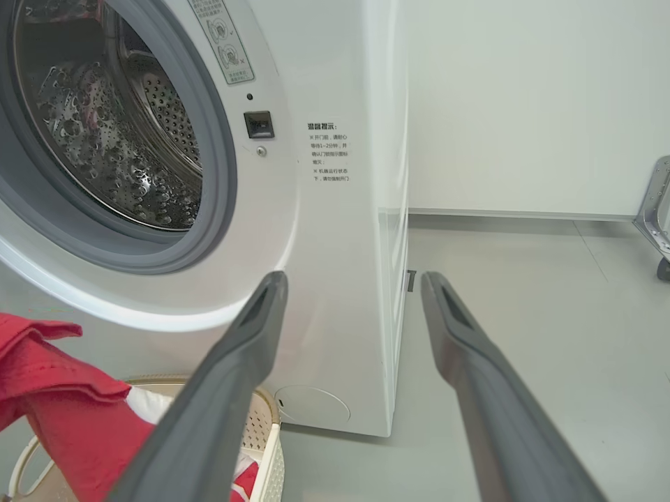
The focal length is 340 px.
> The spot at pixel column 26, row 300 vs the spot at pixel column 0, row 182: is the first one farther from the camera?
Yes
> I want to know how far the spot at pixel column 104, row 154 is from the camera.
Around 59.9 centimetres
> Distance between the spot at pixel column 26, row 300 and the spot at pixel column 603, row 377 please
Around 91.3 centimetres
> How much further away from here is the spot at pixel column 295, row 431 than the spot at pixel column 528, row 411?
Around 47.4 centimetres
